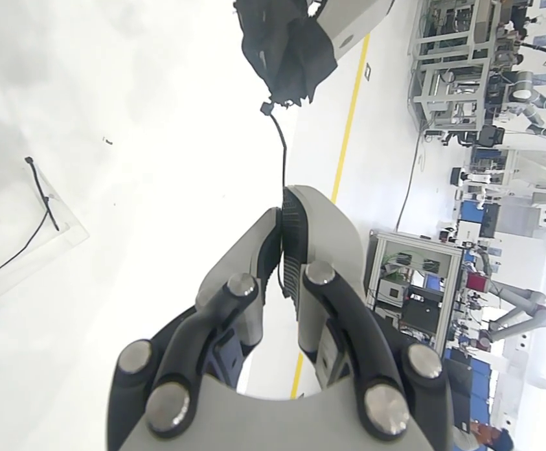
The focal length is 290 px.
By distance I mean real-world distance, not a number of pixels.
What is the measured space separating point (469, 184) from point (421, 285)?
3767 millimetres

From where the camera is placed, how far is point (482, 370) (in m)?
3.357

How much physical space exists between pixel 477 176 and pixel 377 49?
4.514 meters

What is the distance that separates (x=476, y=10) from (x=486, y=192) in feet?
12.330

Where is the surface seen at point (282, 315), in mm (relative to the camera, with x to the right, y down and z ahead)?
(70, 614, 2073)

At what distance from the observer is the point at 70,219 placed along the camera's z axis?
1.100 ft

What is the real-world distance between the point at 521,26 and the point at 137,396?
516.0 cm

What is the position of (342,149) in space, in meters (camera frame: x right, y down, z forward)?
(0.579, -0.640, 2.333)

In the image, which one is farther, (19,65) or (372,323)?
(19,65)

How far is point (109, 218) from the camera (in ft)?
1.207

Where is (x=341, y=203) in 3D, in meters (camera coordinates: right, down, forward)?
(0.601, -0.203, 2.510)

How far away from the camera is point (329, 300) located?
0.267 ft

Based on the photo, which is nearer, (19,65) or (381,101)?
(19,65)

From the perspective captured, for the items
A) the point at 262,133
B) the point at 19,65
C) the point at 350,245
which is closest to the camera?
the point at 350,245

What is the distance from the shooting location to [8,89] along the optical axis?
0.270 metres

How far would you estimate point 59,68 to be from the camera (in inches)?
11.57

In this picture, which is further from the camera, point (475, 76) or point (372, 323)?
point (475, 76)

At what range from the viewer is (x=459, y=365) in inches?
122.81

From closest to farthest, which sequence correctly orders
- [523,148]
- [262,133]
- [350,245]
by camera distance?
[350,245] < [262,133] < [523,148]

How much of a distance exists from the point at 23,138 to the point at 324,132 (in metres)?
1.971

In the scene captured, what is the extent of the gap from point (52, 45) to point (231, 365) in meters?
0.365

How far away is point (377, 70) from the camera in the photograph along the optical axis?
258.4 cm

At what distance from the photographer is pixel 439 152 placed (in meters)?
4.869
